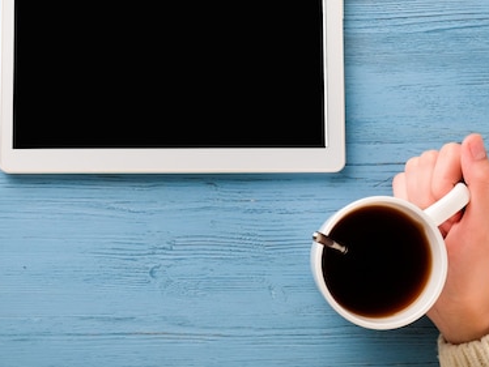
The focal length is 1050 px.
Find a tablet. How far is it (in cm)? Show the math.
Position in the image: (170, 52)
Edges: (0, 55), (343, 52)
Size in the image = √((343 - 0)² + (55 - 52)²) = 343 px
Real size ≈ 23.8 cm
Distance = focal length × real size / size in the image = 1050 × 23.8 / 343 = 72.9 cm
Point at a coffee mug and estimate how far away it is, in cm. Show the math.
Position in the image: (385, 259)
Edges: (327, 301), (468, 195)
Size in the image = √((468 - 327)² + (301 - 195)²) = 176 px
Real size ≈ 11.4 cm
Distance = focal length × real size / size in the image = 1050 × 11.4 / 176 = 68.0 cm
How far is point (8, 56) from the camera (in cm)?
72.6
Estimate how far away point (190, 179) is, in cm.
74.1
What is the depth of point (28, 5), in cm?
72.8
